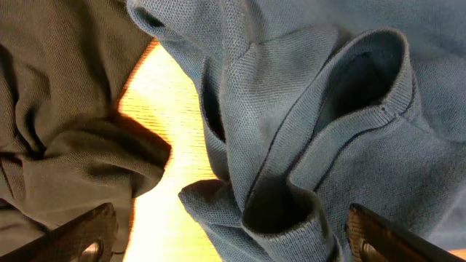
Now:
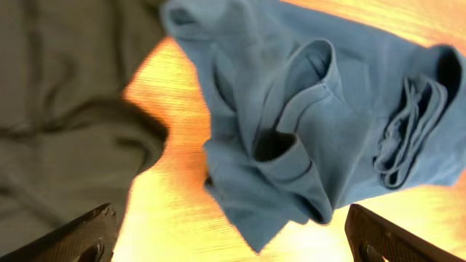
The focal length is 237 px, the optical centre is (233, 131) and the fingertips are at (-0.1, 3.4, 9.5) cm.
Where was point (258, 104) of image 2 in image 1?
[262, 138]
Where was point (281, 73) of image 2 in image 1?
[311, 88]
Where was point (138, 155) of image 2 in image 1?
[127, 183]
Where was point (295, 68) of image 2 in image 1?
[340, 76]
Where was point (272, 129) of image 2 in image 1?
[282, 178]
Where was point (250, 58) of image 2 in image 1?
[239, 77]
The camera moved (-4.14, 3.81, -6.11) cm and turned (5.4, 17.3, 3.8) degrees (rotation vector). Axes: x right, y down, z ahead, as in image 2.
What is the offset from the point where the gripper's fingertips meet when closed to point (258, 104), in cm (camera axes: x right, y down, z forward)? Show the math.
In image 1: (262, 138)
Lens distortion: small
Without the rotation = (262, 138) rotated by (-5.4, -17.3, -3.8) degrees = (191, 161)
Disparity in x = 191 - 258 = -67 px
Pixels from centre = 191 - 233 = -42 px
Depth = (focal length · move right - pixels from centre · move ahead) / disparity = (237 · (-4.14) - (-42) · (-6.11)) / (-67) = (-981.18 - 256.62) / (-67) = -1237.8 / (-67) = 18.5 cm
Right of the camera = (x - centre x) · depth / focal length = (258 - 233) · 18.5 / 237 = 2.0 cm
Down from the camera = (y - centre y) · depth / focal length = (104 - 131) · 18.5 / 237 = -2.1 cm
Offset = (right, down, depth) - fingertips = (2.0, -2.1, 18.5) - (-0.1, 3.4, 9.5) = (2.1, -5.5, 9.0) cm
Between the fingers? no
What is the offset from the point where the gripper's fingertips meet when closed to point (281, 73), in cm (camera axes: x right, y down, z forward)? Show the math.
In image 1: (311, 88)
Lens distortion: small
Without the rotation = (311, 88) rotated by (-5.4, -17.3, -3.8) degrees = (234, 110)
Disparity in x = 234 - 281 = -47 px
Pixels from centre = 234 - 233 = 1 px
Depth = (focal length · move right - pixels from centre · move ahead) / disparity = (237 · (-4.14) - 1 · (-6.11)) / (-47) = (-981.18 - (-6.11)) / (-47) = -975.07 / (-47) = 20.7 cm
Right of the camera = (x - centre x) · depth / focal length = (281 - 233) · 20.7 / 237 = 4.2 cm
Down from the camera = (y - centre y) · depth / focal length = (73 - 131) · 20.7 / 237 = -5.1 cm
Offset = (right, down, depth) - fingertips = (4.2, -5.1, 20.7) - (-0.1, 3.4, 9.5) = (4.3, -8.5, 11.2) cm
Between the fingers? no
